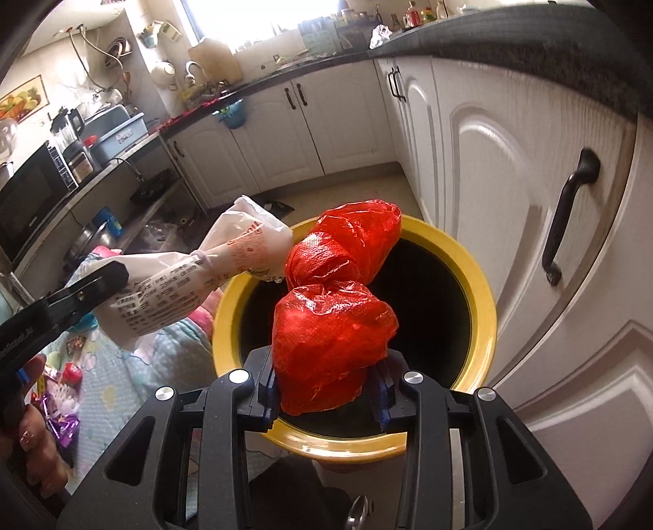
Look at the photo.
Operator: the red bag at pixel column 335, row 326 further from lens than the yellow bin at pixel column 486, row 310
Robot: no
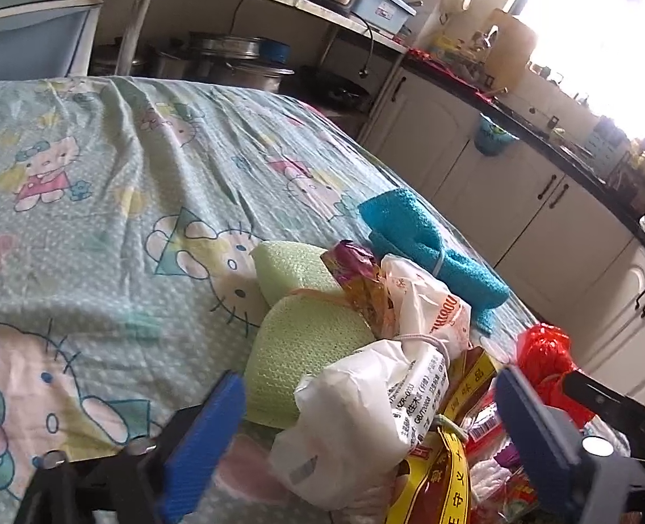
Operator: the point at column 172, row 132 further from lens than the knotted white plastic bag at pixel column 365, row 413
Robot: yes
